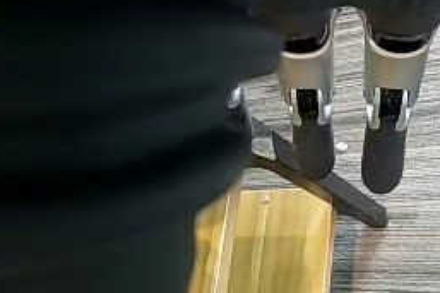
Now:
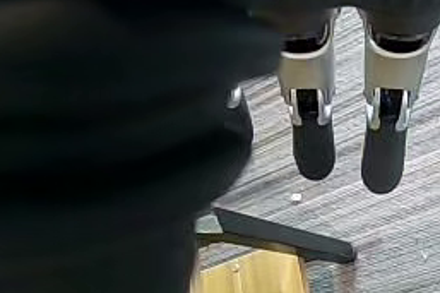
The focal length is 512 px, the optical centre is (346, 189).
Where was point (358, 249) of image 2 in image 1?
[391, 216]
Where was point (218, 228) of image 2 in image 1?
[271, 154]
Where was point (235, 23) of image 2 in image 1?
on the gripper
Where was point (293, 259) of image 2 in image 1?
[326, 207]
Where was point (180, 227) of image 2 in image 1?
on the gripper
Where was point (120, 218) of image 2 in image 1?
on the gripper
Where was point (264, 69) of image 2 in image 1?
on the gripper
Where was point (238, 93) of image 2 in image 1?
on the gripper
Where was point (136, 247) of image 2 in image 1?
on the gripper
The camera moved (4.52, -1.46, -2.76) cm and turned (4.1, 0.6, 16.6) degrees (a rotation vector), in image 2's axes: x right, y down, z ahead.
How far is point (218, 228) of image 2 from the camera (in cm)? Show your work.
Match in image 1: (271, 154)
Lens distortion: small
Corrected for the turn = (271, 154) rotated by (-4.1, -0.6, -16.6) degrees = (264, 214)
Disparity in x = 264 - 218 = 46 px
Pixels from centre = 264 - 346 = -82 px
Depth = (focal length * move right - pixels from centre * move ahead) / disparity = (512 * 4.52 - (-82) * (-2.76)) / 46 = (2314.24 - 226.32) / 46 = 2087.92 / 46 = 45.4 cm
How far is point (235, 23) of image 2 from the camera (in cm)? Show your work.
Match in image 1: it moves with the camera, so can't triangulate
Depth by eye ≈ 4.9 cm
